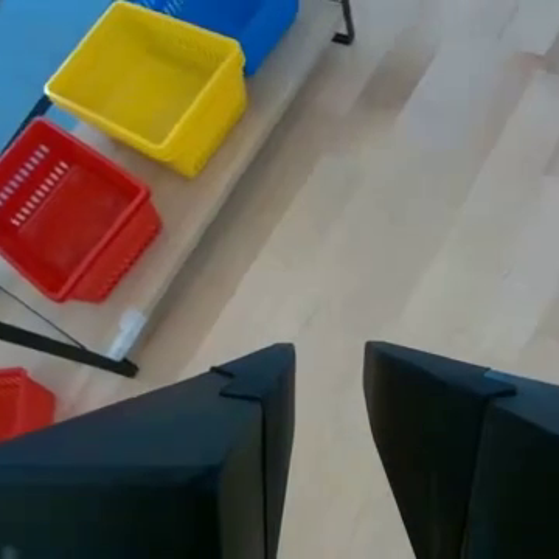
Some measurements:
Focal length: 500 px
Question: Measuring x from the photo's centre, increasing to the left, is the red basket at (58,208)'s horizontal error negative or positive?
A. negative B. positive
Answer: B

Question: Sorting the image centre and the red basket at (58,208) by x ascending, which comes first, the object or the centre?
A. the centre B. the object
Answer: B

